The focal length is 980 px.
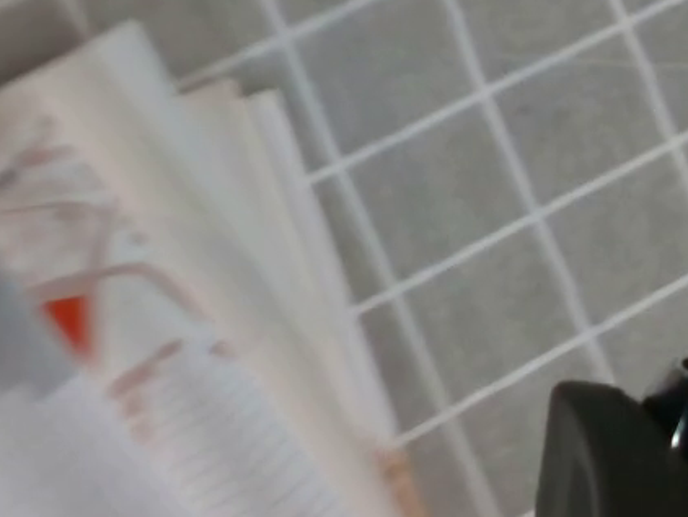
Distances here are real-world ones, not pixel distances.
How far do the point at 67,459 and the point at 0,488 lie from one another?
1.4 centimetres

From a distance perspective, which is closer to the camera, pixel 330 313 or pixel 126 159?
pixel 126 159

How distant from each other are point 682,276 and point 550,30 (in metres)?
0.082

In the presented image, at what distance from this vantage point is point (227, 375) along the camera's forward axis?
0.749 ft

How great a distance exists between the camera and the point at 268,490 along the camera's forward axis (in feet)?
0.747

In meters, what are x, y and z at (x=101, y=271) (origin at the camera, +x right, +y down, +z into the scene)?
(-0.055, 0.003, 0.220)

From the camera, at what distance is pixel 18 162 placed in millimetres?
218

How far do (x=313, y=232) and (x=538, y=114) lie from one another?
0.074 metres

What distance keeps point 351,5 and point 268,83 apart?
32mm

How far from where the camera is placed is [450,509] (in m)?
0.280

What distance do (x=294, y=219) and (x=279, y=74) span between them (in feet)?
0.132

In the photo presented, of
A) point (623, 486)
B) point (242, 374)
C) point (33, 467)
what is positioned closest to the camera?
point (623, 486)

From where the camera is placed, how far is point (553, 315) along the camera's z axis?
288 mm

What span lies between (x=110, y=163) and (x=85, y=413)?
0.060 meters

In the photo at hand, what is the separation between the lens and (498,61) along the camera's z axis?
284mm

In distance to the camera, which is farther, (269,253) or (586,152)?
(586,152)

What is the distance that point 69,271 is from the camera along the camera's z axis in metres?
0.217

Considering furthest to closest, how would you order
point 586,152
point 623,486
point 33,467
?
point 586,152
point 33,467
point 623,486

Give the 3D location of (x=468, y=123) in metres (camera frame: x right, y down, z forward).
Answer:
(0.035, -0.038, 0.282)

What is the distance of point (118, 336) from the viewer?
0.219 metres

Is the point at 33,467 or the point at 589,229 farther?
the point at 589,229

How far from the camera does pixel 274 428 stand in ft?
0.760

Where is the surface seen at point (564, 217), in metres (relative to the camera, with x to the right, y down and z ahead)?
(0.063, -0.012, 0.289)
